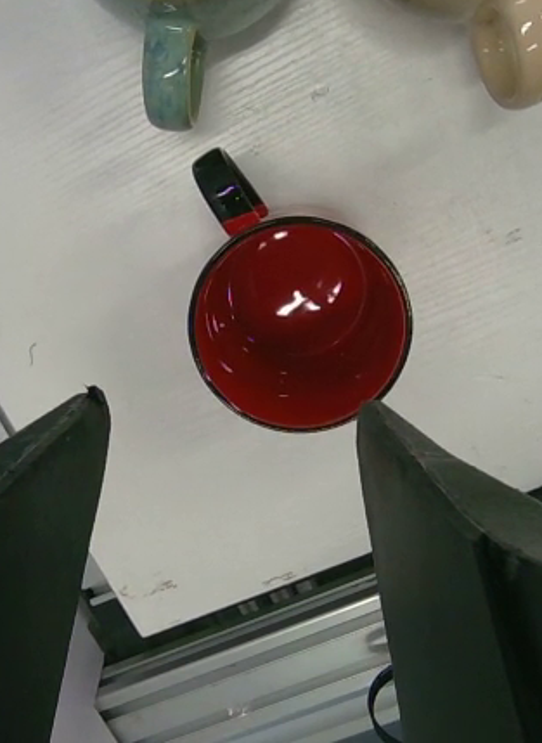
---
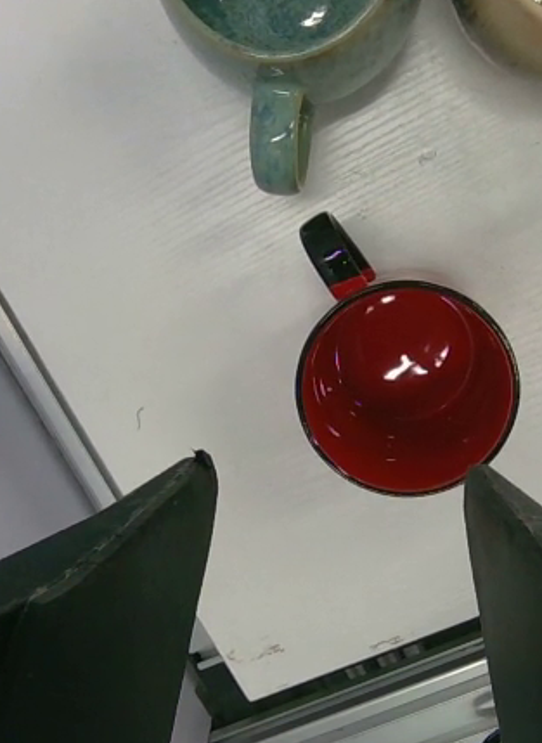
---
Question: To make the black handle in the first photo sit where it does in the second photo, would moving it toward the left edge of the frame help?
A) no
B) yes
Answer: A) no

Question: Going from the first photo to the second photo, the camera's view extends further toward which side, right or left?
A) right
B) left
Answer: B) left

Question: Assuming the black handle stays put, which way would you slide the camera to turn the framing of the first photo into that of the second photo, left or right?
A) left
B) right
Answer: A) left

